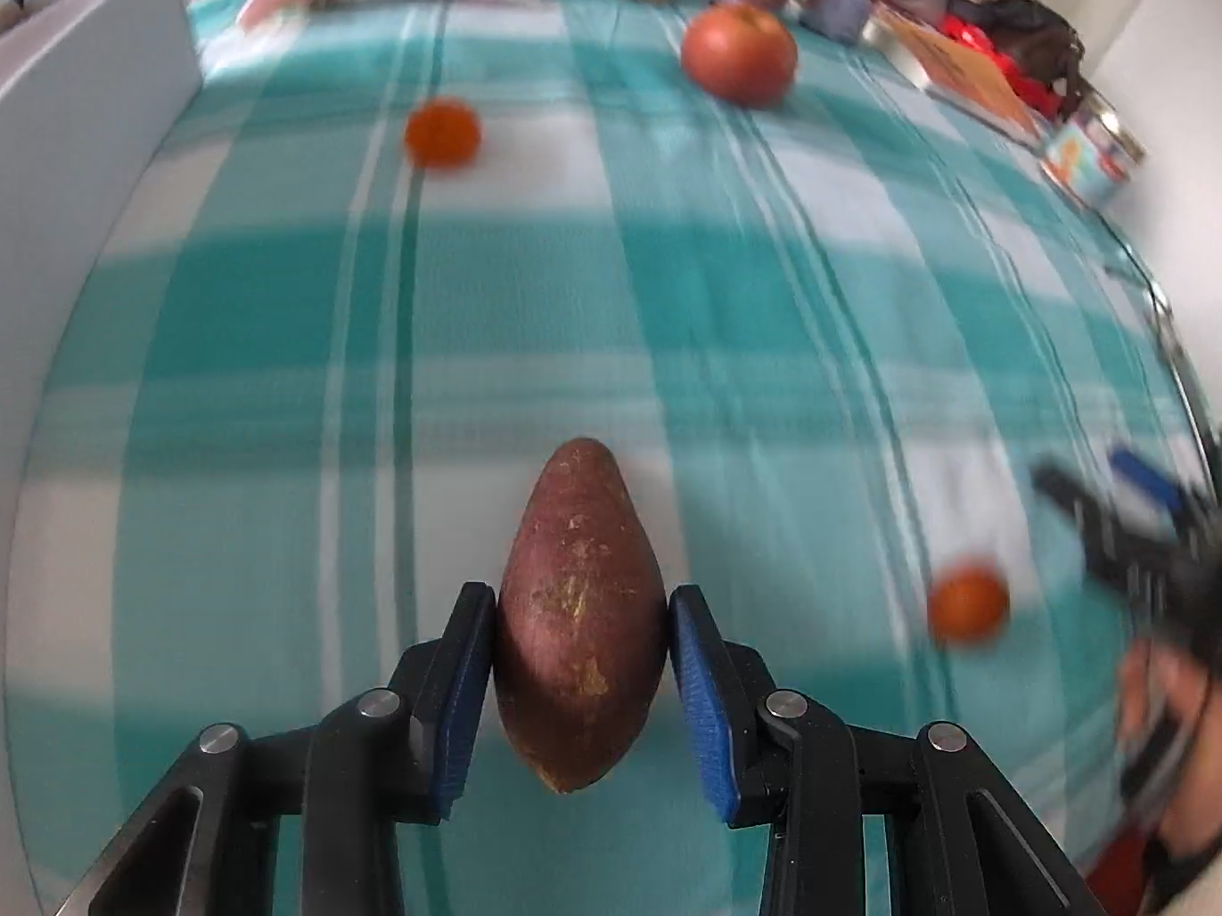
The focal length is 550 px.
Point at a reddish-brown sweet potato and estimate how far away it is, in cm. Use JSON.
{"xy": [582, 646], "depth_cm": 10.0}
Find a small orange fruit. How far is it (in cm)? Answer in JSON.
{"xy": [443, 127], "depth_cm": 18.7}
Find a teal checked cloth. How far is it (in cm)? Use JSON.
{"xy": [830, 316], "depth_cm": 20.2}
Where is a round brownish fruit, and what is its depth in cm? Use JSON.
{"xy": [735, 51], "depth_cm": 22.6}
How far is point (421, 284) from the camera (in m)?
0.178
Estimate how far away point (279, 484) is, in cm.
14.5
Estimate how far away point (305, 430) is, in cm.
15.2
